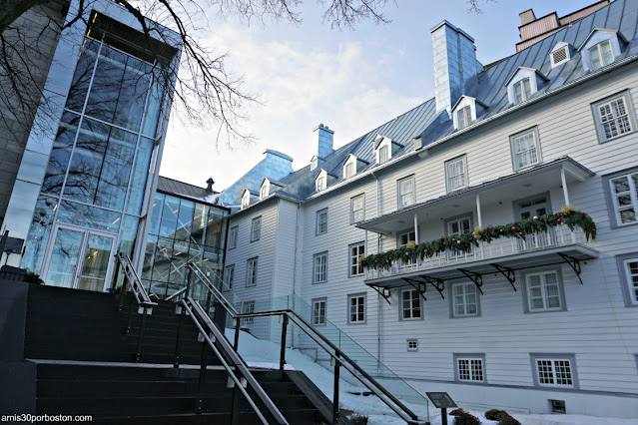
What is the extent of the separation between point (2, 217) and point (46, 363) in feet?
32.8

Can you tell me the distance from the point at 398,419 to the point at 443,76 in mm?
18997

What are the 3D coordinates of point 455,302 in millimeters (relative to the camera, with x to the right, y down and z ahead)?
(5243, 3463, 16297)

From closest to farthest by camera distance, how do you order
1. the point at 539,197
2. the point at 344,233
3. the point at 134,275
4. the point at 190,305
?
1. the point at 190,305
2. the point at 134,275
3. the point at 539,197
4. the point at 344,233

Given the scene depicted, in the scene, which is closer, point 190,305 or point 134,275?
point 190,305

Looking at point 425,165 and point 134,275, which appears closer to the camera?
point 134,275

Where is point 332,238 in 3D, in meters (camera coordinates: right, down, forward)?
(0.76, 1.44, 23.16)

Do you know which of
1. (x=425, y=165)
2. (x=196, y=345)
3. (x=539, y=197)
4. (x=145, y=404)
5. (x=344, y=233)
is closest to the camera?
(x=145, y=404)

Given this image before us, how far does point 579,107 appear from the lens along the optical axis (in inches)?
567

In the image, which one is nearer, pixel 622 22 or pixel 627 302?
pixel 627 302

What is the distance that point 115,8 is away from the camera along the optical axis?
1616 centimetres

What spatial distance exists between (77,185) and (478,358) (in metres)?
15.0

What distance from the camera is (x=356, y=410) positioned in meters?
5.92

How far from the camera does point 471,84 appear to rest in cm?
2147

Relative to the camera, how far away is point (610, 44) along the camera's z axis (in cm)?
1436

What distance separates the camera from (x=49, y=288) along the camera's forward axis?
9328mm

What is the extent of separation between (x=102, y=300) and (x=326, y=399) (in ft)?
19.2

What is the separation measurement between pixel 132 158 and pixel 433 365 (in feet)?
45.3

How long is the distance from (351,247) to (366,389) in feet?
52.3

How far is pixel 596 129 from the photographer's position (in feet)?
45.4

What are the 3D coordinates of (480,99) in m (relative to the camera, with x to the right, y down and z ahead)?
(7.55, -5.29, 19.86)

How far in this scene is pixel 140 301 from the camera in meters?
7.55

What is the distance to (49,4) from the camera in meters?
15.3
